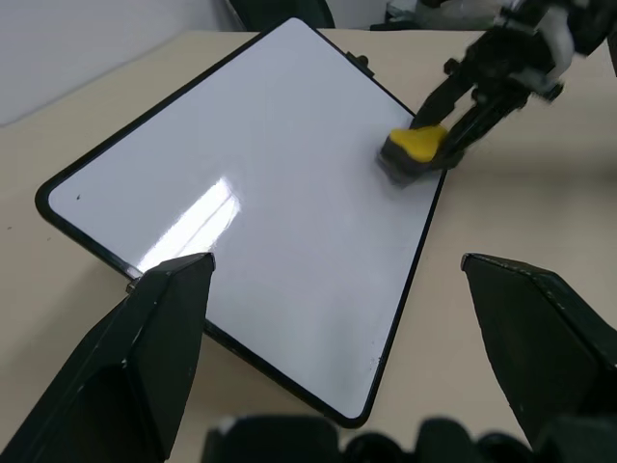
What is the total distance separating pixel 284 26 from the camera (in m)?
0.327

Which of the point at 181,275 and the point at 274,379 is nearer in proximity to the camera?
the point at 181,275

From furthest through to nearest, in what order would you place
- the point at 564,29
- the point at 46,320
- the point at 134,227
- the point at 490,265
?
1. the point at 46,320
2. the point at 564,29
3. the point at 134,227
4. the point at 490,265

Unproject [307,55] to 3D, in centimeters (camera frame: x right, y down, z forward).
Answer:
(-0.1, -15.4, 32.5)

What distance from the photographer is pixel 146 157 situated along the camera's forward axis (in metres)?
0.204

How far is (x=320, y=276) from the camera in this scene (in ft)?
0.756

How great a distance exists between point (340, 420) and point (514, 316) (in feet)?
0.477

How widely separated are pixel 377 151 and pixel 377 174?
24 millimetres

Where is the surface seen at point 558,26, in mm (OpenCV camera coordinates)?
(163, -135, 244)

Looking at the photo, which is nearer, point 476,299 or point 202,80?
point 476,299

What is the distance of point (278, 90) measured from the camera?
0.933 feet

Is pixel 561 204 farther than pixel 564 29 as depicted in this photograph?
Yes

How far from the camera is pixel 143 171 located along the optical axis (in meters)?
0.200

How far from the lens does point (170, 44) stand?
783 mm

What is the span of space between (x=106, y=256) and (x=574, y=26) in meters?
0.314

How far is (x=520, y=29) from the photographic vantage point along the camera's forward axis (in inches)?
10.09

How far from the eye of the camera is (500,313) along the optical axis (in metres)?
0.084

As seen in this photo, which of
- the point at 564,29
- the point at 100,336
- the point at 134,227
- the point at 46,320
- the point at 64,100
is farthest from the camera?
the point at 64,100

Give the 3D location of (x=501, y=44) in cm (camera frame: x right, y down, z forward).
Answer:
(13.9, -13.6, 26.9)

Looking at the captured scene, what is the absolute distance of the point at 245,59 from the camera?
11.03 inches

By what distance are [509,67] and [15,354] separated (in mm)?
412

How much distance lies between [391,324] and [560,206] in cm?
18.4

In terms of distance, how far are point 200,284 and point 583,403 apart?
8.0 centimetres
